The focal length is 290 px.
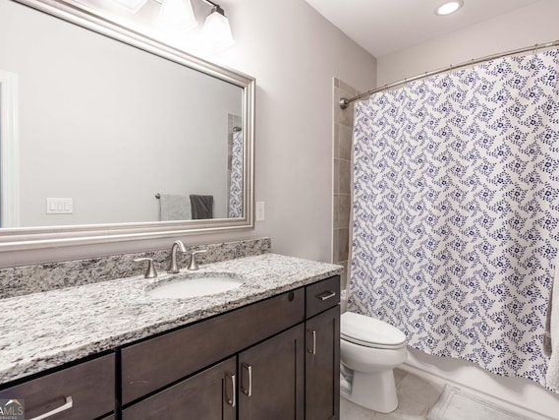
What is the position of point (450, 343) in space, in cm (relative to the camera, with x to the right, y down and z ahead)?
(105, 82, 183)

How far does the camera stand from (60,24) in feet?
3.33

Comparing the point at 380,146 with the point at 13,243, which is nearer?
the point at 13,243

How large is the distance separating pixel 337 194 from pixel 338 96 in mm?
728

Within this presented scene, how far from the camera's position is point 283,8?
179 centimetres

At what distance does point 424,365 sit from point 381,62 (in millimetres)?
2462

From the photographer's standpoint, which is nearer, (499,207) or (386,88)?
(499,207)

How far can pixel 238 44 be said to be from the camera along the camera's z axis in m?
1.56

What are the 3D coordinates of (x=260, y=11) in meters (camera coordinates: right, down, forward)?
(-0.11, -1.12, 1.66)

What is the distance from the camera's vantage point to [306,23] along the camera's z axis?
1.94 meters

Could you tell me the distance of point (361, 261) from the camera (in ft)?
7.14

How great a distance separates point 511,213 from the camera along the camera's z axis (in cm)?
157

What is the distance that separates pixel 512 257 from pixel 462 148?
2.15ft

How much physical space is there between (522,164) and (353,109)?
1.18 metres

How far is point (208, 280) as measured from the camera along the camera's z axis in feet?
4.19

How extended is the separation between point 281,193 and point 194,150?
610 millimetres

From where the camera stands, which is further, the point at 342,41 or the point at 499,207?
the point at 342,41

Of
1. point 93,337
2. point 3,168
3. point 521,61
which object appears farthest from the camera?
point 521,61

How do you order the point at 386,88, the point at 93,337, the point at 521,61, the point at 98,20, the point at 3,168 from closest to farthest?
the point at 93,337 < the point at 3,168 < the point at 98,20 < the point at 521,61 < the point at 386,88

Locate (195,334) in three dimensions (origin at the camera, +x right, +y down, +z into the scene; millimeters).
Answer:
(-233, 348, 819)

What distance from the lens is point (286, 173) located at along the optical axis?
183 centimetres

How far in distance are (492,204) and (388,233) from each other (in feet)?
2.01

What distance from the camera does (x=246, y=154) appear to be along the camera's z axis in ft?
5.16
